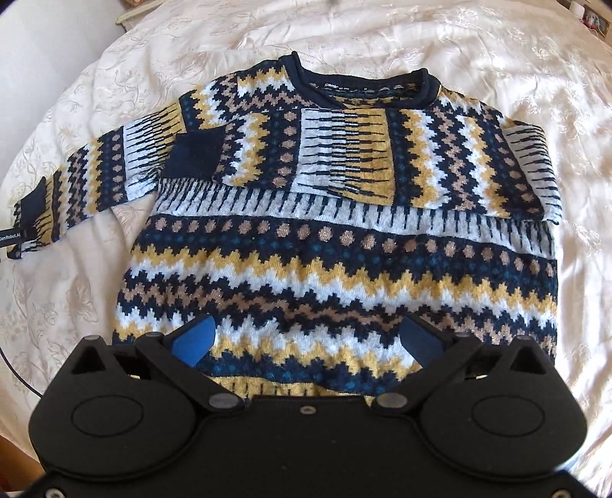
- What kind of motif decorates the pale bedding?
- The pale bedding is decorated with a floral motif.
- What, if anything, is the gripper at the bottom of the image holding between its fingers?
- The gripper is open and is holding nothing between its fingers.
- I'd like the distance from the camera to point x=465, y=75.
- 28.4 cm
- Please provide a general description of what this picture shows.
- A multicoloured knitted sweater lies on a pale bed covering with one sleeve folded across its chest and the other extended to the left, while a black gripper with blue finger pads is visible in the foreground.
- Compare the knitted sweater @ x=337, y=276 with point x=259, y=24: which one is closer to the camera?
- the knitted sweater @ x=337, y=276
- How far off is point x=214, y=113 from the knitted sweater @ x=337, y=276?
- 23.6 cm
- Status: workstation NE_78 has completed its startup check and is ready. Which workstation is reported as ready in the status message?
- The workstation reported as ready is NE_78.
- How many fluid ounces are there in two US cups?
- There are 16 US fluid ounces in two US cups.
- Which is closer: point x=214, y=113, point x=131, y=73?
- point x=214, y=113
